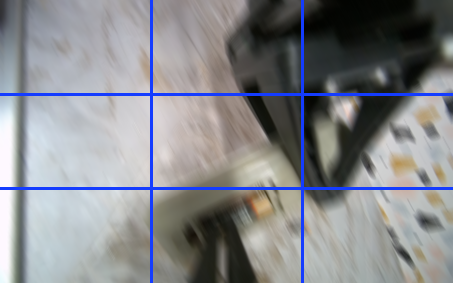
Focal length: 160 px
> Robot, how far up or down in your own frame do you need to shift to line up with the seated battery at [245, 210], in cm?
1.1cm up
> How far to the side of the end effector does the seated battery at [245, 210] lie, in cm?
1.4cm right
